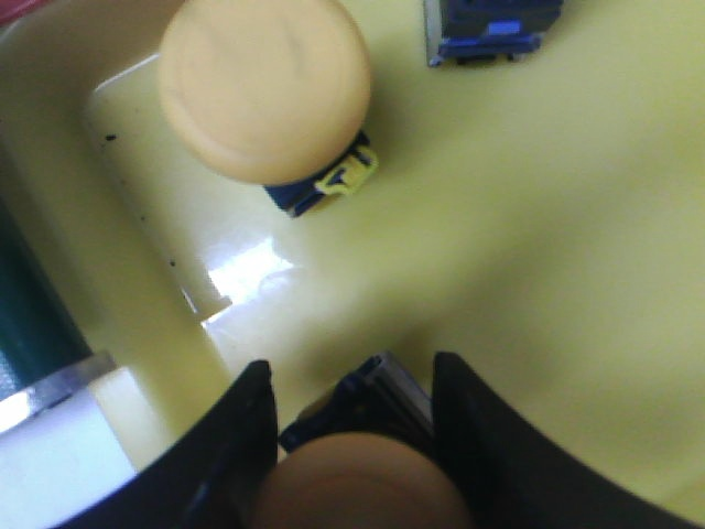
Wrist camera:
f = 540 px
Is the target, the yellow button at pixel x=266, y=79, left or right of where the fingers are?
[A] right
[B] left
B
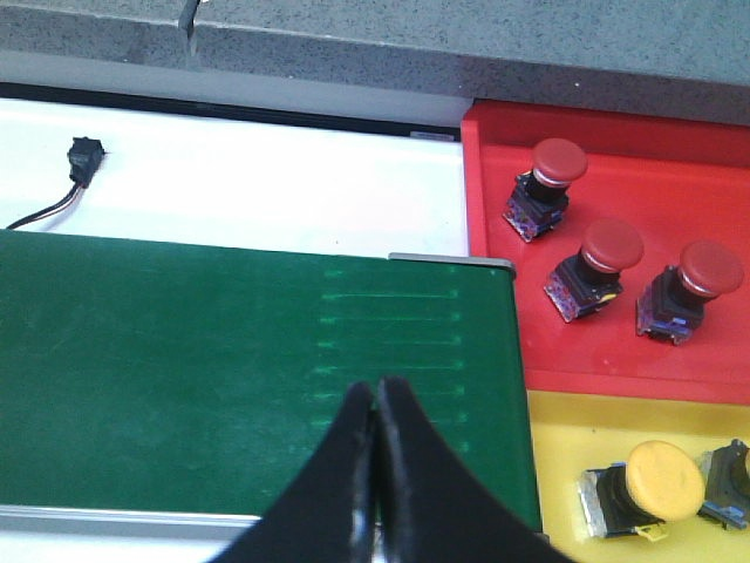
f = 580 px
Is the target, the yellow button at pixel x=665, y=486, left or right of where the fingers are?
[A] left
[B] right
B
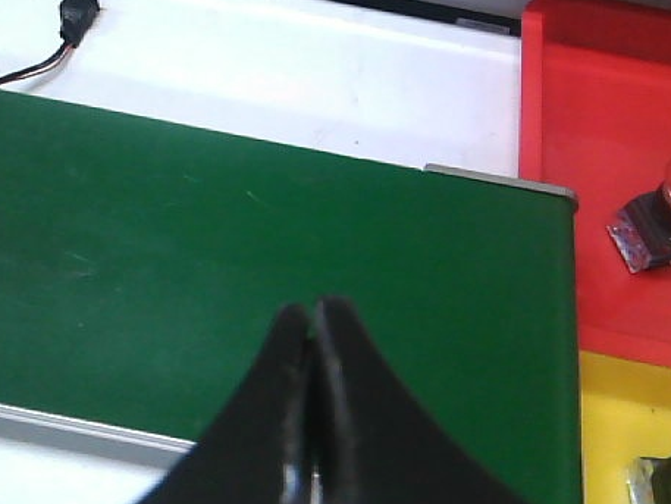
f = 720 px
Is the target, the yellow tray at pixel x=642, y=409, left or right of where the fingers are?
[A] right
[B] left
A
